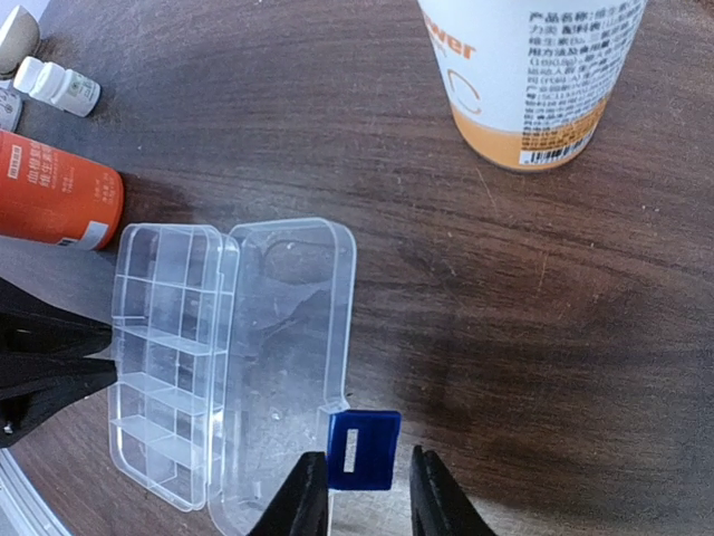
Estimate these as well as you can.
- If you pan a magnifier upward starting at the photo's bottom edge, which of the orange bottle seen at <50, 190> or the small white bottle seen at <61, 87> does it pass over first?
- The orange bottle.
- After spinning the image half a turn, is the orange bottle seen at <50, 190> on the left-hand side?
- No.
